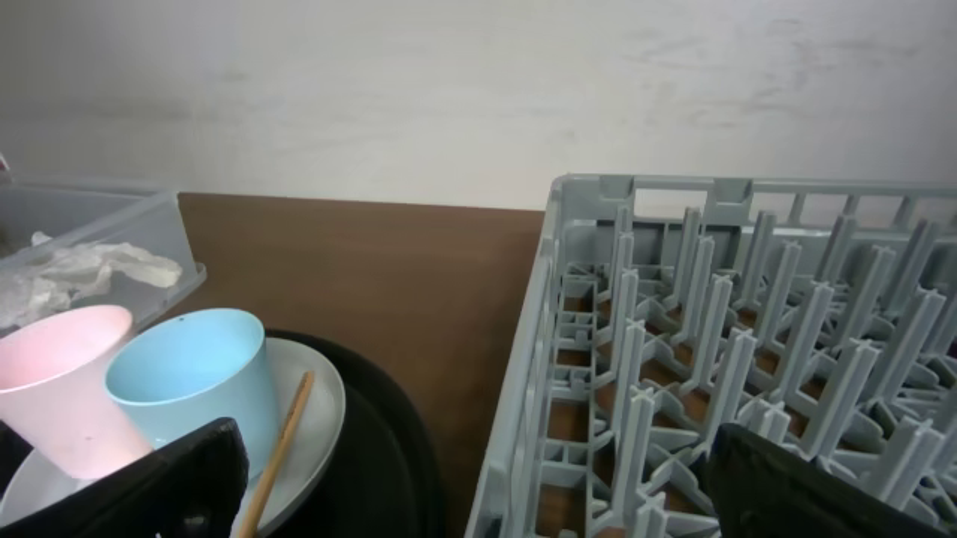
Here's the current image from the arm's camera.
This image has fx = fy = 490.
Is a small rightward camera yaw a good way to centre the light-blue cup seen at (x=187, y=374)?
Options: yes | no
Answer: no
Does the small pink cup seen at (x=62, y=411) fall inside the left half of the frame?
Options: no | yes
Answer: yes
